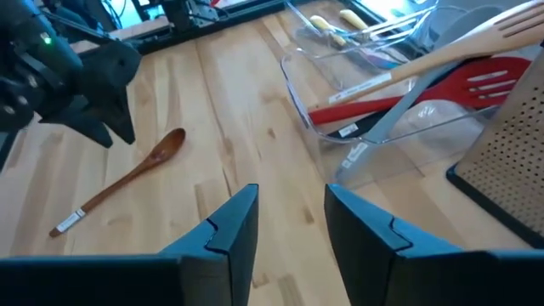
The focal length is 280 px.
Seen from the camera, the red slotted spatula at (x=442, y=85) lies at a depth of 0.32m.
Measured from the camera, the surface at (x=239, y=128) is 0.43m away.
The segment joining the red slotted spatula at (x=442, y=85) and the surface at (x=213, y=235) has a length of 0.35m.
